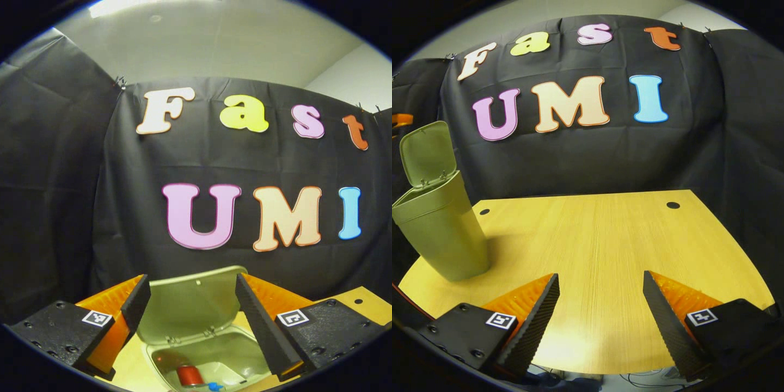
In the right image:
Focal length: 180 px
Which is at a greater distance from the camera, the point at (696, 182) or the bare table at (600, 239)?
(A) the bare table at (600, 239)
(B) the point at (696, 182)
(B)

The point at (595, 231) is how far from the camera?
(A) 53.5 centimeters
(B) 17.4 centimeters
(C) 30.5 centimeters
(A)

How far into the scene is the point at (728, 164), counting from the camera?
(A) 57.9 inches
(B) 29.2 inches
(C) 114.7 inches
(B)

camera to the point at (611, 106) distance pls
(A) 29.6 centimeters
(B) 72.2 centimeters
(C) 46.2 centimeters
(B)

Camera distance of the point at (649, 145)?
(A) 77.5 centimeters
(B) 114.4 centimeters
(A)

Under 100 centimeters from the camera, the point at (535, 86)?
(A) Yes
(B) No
(A)

